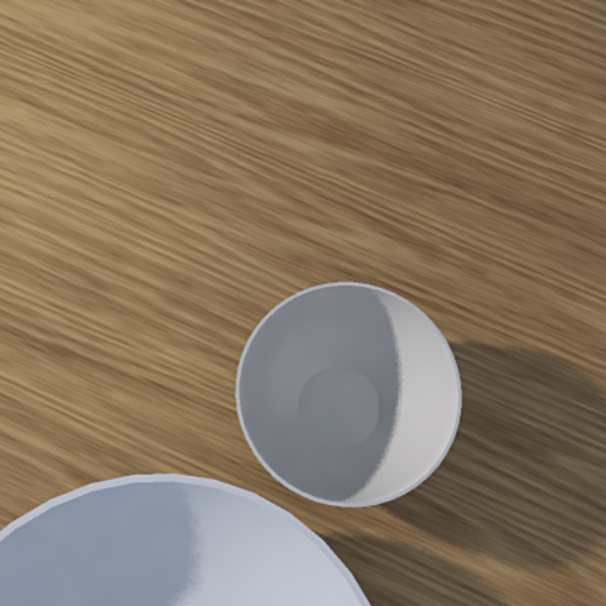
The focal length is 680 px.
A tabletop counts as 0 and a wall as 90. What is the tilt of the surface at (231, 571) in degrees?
33

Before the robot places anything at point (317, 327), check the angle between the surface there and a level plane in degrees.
52

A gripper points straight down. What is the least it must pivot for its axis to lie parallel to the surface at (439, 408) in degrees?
22

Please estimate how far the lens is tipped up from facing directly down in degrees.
19

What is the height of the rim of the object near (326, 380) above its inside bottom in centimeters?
4.5

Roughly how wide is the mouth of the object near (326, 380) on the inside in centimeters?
9.4

